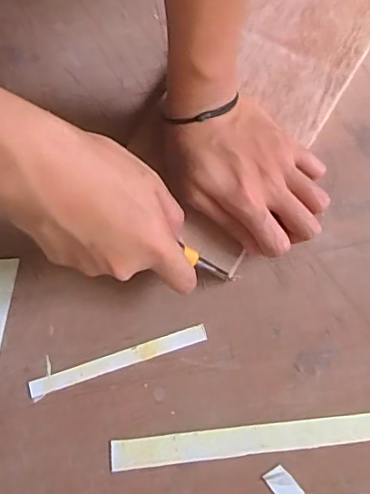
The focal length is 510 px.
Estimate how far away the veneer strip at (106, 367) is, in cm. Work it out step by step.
Edges: (29, 392), (205, 329)
Actual size ≈ 13.2 cm
Size in the image = sqrt((205 - 29)^2 + (392 - 329)^2) = 187 px
Depth = focal length * actual size / size in the image = 510 * 13.2 / 187 = 36.0 cm
